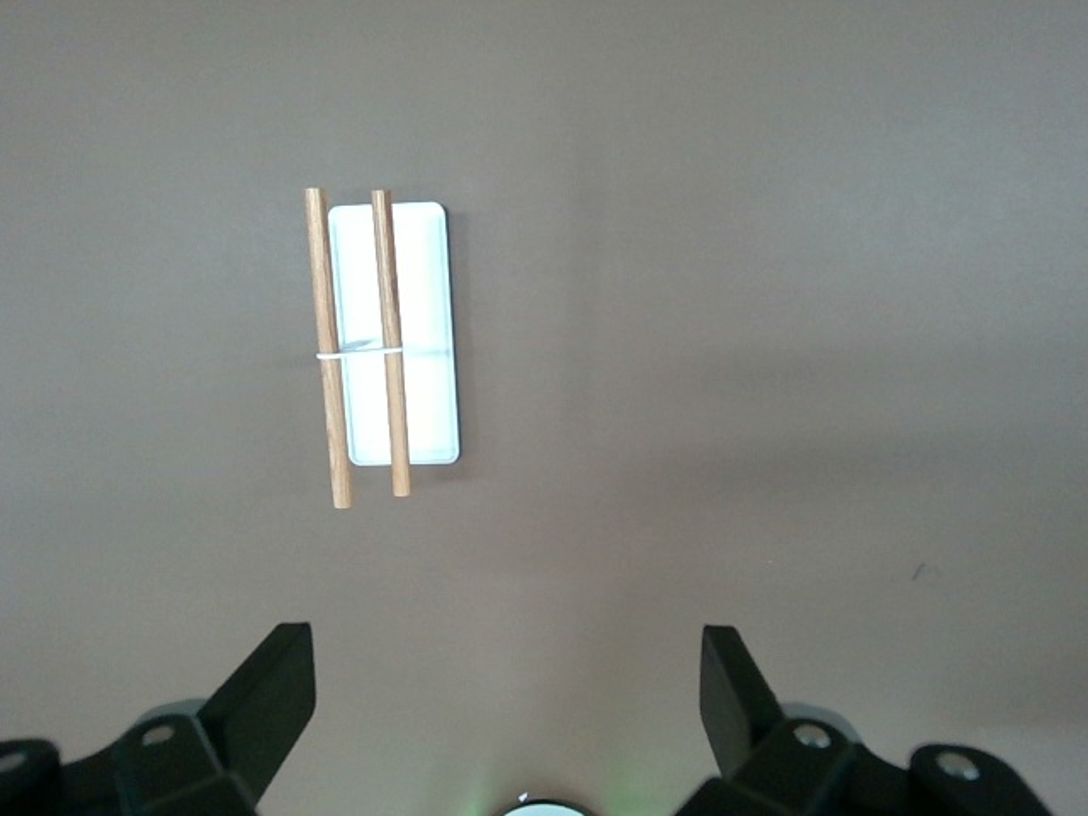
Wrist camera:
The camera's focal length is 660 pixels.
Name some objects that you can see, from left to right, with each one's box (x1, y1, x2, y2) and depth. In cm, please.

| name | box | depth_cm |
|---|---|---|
| wooden stick | [306, 189, 352, 508] | 46.7 |
| white rectangular tray | [328, 202, 459, 466] | 59.5 |

